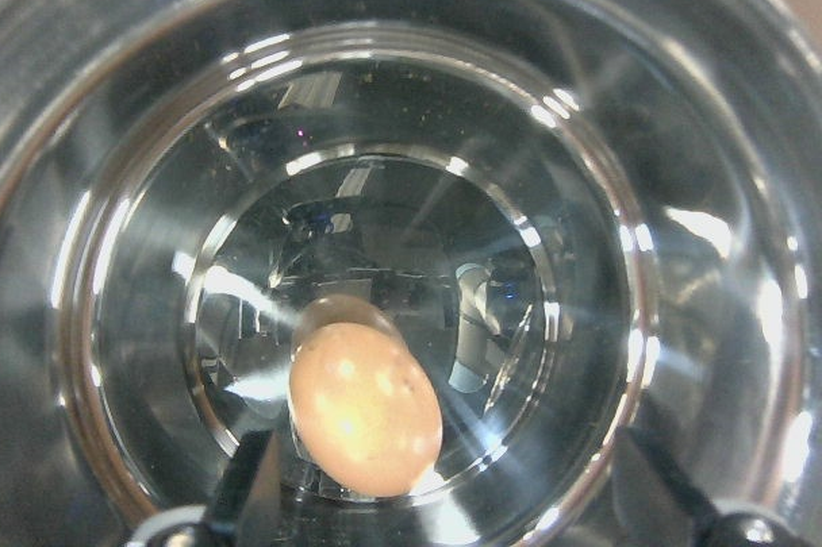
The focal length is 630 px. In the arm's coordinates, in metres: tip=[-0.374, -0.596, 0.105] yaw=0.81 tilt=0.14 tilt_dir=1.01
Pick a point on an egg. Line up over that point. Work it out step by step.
Egg: at (360, 395)
Spot straight below the gripper: (416, 399)
Error right in the picture ~ -0.018 m
Error up in the picture ~ 0.003 m
Picture right, in the arm's axes = (cos(yaw), sin(yaw)) = (cos(0.81), sin(0.81)) = (0.689, 0.724)
Picture up, in the arm's axes = (-sin(yaw), cos(yaw)) = (-0.724, 0.689)
Move = error right * picture right + error up * picture up = -0.018 * (0.689, 0.724) + 0.003 * (-0.724, 0.689) = (-0.015, -0.011) m
New position = tip + move = (-0.374, -0.596) + (-0.015, -0.011) = (-0.389, -0.607) m
Distance to move = sqrt((-0.015)**2 + (-0.011)**2) = 0.019 m
Lined up already (within 0.02 m)? 0.019 < 0.02, so yes
